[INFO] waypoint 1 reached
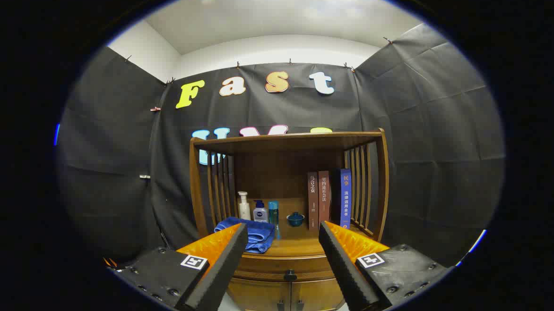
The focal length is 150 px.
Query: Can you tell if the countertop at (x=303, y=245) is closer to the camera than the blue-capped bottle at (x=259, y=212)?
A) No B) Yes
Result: B)
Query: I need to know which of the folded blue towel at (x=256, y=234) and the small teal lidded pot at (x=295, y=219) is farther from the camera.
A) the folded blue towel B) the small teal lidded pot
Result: B)
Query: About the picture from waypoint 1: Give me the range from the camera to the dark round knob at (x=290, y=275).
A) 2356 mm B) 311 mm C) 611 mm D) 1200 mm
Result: B)
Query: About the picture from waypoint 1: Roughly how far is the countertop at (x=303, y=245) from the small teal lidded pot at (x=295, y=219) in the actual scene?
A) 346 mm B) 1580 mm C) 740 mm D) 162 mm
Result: D)
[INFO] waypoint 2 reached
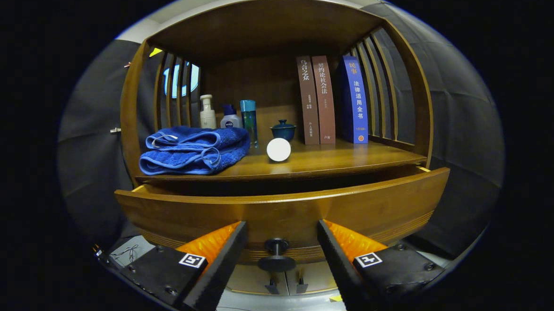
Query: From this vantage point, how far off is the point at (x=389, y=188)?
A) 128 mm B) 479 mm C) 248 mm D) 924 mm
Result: A)
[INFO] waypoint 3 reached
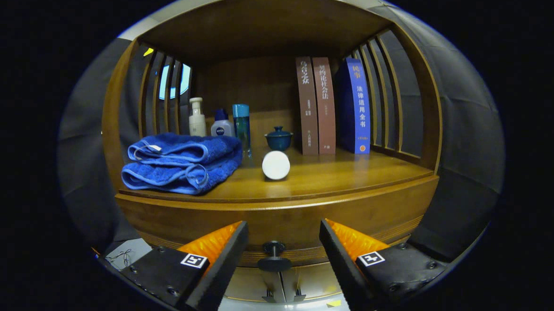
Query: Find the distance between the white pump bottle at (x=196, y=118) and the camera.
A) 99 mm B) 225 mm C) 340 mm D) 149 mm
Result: C)
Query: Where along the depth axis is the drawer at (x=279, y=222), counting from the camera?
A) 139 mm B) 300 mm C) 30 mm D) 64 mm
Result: A)
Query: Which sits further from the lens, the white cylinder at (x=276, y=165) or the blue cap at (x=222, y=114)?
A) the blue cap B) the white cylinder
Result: A)
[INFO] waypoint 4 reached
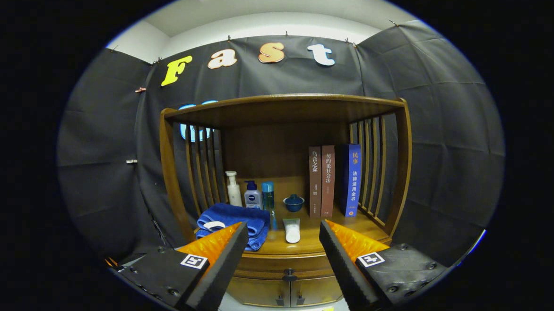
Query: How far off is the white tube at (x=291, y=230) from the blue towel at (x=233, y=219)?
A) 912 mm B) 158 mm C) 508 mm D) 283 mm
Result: B)
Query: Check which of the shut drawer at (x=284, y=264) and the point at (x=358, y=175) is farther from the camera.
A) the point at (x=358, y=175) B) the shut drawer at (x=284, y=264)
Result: A)
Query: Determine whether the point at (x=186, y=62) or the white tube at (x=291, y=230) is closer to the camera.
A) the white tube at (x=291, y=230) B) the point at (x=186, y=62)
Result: A)
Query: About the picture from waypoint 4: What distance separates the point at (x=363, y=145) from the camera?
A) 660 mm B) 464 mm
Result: B)
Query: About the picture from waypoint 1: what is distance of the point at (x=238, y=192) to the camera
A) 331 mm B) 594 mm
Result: B)
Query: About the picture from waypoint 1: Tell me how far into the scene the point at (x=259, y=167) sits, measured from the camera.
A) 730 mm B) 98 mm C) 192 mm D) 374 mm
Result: A)
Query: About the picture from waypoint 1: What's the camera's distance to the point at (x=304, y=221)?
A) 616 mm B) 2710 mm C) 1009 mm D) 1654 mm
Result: A)
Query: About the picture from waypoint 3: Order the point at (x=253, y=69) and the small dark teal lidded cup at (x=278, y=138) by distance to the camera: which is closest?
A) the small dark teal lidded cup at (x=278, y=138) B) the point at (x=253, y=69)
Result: A)
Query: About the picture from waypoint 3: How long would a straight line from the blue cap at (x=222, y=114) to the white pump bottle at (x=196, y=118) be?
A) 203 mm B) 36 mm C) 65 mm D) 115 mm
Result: C)
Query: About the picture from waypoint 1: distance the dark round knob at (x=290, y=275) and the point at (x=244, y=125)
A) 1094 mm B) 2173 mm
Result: A)
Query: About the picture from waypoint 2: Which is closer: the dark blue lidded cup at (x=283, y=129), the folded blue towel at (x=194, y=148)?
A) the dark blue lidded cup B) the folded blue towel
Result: B)
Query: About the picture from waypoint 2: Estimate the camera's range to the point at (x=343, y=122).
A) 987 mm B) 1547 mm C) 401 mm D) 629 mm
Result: C)
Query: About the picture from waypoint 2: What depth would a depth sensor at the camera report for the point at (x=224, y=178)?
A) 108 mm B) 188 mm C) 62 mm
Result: B)
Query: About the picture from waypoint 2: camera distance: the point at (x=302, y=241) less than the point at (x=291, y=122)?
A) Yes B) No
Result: A)
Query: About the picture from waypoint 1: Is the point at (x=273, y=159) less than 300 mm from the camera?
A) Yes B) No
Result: B)
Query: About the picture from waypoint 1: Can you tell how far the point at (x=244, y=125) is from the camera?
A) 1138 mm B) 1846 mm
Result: A)
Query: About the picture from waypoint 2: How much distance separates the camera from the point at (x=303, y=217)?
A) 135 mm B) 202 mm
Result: A)
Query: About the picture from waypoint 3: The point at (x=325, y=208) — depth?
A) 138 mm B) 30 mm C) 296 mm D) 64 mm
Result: A)
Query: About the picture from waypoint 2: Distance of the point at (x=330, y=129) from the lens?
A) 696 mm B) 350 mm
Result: B)
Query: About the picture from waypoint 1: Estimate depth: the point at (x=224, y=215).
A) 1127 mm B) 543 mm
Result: B)
